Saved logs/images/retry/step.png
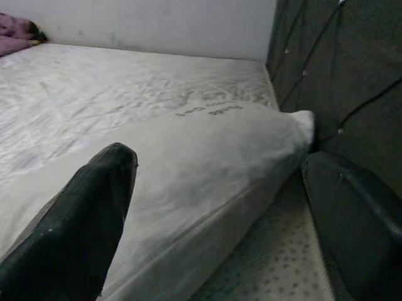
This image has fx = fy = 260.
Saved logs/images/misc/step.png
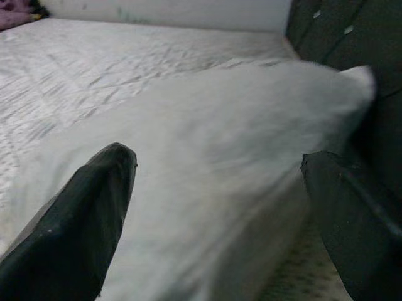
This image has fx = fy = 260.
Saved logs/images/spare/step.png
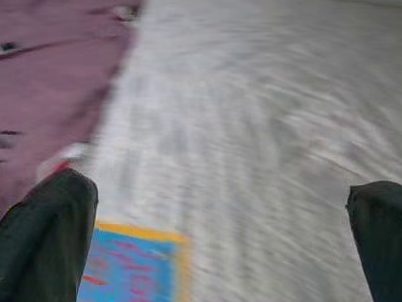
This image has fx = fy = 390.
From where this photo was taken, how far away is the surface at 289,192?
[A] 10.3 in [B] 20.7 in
[B] 20.7 in

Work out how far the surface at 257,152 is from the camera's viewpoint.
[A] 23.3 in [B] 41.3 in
[A] 23.3 in

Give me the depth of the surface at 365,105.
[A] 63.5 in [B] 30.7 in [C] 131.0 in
[B] 30.7 in

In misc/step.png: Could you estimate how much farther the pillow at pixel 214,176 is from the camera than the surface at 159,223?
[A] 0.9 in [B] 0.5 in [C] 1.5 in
[C] 1.5 in

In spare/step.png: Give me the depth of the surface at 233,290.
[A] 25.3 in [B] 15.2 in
[B] 15.2 in

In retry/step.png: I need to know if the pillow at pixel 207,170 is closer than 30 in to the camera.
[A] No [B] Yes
[B] Yes

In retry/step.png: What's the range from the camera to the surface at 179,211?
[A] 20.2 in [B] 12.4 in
[B] 12.4 in

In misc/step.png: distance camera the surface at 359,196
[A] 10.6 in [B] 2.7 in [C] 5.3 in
[B] 2.7 in

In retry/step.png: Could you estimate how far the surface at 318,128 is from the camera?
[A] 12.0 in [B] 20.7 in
[B] 20.7 in

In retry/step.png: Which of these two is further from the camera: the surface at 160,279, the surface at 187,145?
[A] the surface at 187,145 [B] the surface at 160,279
[A] the surface at 187,145

